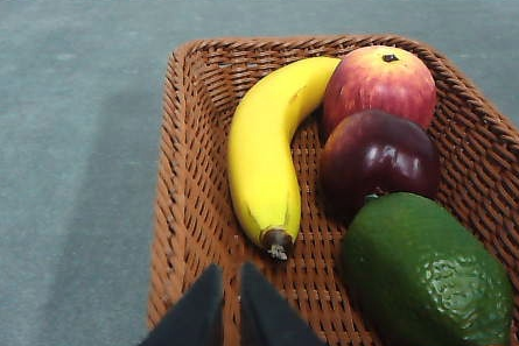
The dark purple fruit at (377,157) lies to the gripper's right.
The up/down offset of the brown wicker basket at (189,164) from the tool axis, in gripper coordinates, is 1.2 inches down.
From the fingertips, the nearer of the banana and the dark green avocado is the dark green avocado.
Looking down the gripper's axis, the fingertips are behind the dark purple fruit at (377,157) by 6.0 inches.
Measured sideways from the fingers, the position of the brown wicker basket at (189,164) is 0.9 inches to the left.
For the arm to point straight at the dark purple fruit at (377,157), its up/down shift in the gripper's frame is 1.1 inches down.
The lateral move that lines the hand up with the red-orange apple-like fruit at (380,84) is 3.5 inches to the right.
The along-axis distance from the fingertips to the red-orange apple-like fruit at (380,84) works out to 8.2 inches.
